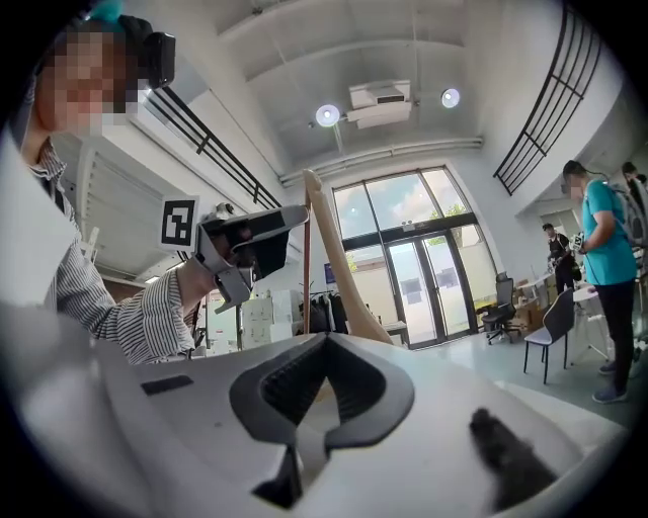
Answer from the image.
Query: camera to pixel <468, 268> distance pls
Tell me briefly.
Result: Estimated at 9.3 ft.
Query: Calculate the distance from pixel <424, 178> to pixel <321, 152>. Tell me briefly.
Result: It's about 10.9 ft.
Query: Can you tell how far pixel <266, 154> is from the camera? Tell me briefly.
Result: 11.2 ft, roughly.
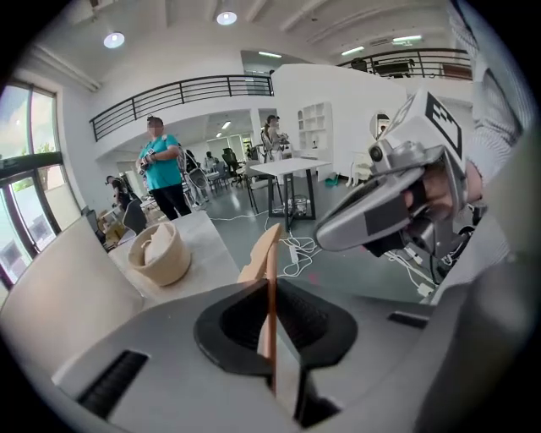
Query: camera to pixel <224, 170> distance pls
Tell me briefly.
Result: Estimated at 12.0 ft.
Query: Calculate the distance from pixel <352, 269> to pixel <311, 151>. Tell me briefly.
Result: It's about 10.0 ft.
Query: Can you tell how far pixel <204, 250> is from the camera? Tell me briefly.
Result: 1.2 ft, roughly.
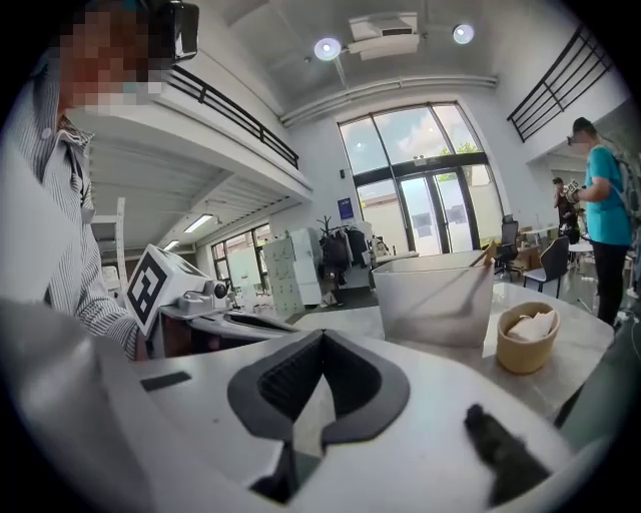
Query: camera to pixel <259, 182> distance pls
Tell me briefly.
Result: Estimated at 7.3 ft.
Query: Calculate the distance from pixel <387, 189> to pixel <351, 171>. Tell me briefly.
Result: It's about 3.2 ft.
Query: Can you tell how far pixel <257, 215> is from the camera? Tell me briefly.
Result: 13.7 ft, roughly.
